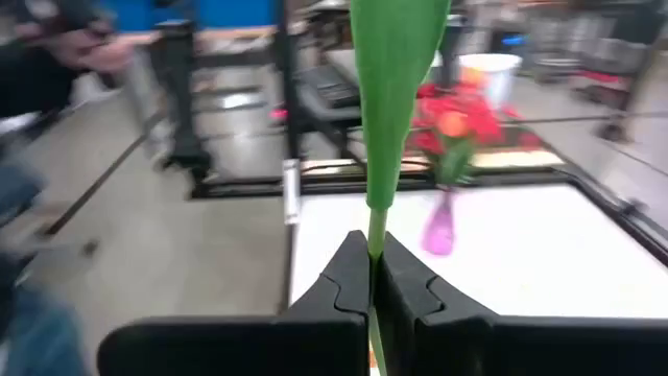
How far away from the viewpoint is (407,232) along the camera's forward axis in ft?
2.486

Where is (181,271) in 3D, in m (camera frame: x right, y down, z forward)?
(-0.824, 0.428, 1.763)

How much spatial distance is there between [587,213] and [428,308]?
0.943m

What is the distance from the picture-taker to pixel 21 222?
76.85 inches

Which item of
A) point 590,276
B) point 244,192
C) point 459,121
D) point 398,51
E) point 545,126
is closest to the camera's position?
point 398,51

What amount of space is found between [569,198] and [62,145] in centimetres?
366.5

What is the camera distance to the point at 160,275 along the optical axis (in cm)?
174.1

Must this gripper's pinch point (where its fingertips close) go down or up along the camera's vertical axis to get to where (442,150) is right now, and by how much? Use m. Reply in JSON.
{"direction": "up", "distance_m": 0.082}

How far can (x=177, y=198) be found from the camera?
2285mm

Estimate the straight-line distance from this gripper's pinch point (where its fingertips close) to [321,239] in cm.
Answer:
64.0

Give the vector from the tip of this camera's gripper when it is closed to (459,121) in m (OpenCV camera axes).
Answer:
(0.172, -0.120, 0.396)

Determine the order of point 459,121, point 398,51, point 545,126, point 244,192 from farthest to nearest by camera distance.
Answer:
point 545,126, point 244,192, point 459,121, point 398,51

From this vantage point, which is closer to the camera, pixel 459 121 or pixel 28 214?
pixel 459 121

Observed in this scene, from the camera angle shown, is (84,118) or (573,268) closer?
(573,268)

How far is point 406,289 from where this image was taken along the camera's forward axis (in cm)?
6.8

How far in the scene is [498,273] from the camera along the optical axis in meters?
0.651

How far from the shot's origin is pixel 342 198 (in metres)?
0.866

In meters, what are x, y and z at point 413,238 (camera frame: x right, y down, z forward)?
(0.167, 0.108, 0.741)

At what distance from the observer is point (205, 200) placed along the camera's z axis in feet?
2.809

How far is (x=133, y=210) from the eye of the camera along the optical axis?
2.178 m

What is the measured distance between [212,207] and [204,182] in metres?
1.457

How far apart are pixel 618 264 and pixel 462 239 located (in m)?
0.298

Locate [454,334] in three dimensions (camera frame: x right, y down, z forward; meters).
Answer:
(0.016, 0.020, 0.047)

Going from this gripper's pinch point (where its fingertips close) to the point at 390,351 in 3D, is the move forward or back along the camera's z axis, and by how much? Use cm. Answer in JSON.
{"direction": "back", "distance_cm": 3.0}

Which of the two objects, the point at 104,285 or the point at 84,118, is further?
the point at 84,118

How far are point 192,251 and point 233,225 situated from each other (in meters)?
0.283

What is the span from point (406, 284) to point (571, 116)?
4242 mm
